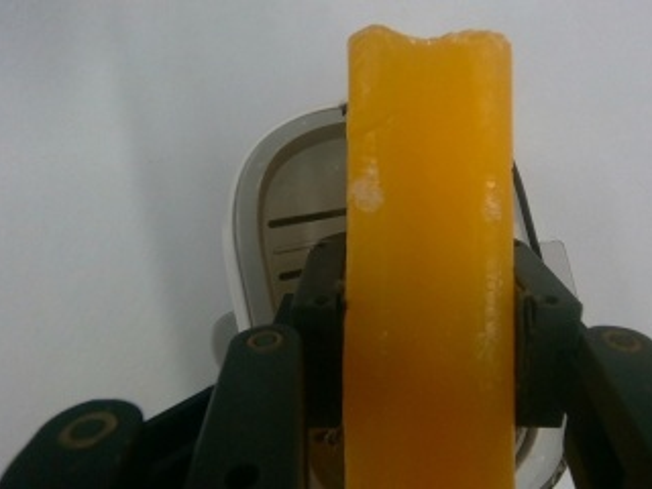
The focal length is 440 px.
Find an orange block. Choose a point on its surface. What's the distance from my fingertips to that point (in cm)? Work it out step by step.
Where the fingertips would meet: pixel (413, 270), depth ≈ 11.2 cm
Orange block: pixel (426, 253), depth ≈ 7.7 cm
Ahead = object depth - fingertip depth = 7.7 - 11.2 = -3.5 cm
Right of the fingertips ≈ 0.0 cm
Down from the fingertips ≈ -0.5 cm
Total distance = √(ahead² + right² + down²) = √((-3.5)² + 0.0² + (-0.5)²) = 3.5 cm
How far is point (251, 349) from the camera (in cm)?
7.0
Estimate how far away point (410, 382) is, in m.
0.08
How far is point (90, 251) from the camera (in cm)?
17.5
